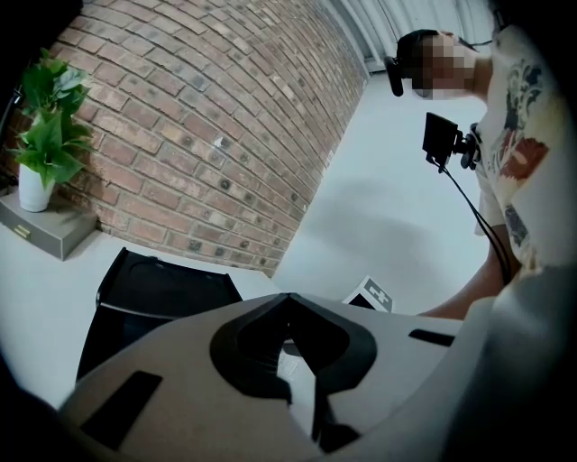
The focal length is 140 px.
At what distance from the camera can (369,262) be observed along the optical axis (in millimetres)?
497

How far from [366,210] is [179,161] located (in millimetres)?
728

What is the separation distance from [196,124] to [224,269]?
511 mm

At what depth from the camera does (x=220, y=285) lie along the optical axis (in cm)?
27.9

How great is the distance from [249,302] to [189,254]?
17.99 inches

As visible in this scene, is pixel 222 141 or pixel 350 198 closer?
pixel 222 141

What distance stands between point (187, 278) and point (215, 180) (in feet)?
1.026

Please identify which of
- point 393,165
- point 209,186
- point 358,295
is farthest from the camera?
point 393,165

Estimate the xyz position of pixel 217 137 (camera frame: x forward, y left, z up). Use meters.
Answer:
(0.359, 0.219, 0.287)

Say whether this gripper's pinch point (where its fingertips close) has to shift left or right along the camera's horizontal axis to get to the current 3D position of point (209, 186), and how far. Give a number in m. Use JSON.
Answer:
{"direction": "left", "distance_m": 0.259}

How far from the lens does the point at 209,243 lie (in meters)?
0.459

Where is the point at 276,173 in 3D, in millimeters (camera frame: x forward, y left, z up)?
(549, 44, 228)

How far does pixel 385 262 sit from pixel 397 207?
0.240 m

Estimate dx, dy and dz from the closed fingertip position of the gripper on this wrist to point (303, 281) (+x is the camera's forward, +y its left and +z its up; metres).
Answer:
(0.532, -0.074, -0.212)

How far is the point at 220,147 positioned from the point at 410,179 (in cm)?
77.3

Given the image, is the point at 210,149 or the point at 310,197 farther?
the point at 310,197

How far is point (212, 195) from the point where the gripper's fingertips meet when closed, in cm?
43.0

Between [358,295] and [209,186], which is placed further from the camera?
[209,186]

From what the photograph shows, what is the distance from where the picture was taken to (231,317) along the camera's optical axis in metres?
0.067

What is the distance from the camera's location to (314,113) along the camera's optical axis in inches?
21.82

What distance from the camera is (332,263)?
23.27 inches

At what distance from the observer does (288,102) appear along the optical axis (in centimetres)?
45.3

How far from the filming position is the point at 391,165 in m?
0.537

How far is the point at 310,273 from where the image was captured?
2.079ft

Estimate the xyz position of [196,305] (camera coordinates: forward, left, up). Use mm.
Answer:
(188, 152, -131)

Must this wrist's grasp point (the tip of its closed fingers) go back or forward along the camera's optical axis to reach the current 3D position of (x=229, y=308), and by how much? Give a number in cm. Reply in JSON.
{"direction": "back", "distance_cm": 3.2}

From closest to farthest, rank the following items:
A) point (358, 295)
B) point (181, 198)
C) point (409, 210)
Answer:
point (358, 295), point (181, 198), point (409, 210)
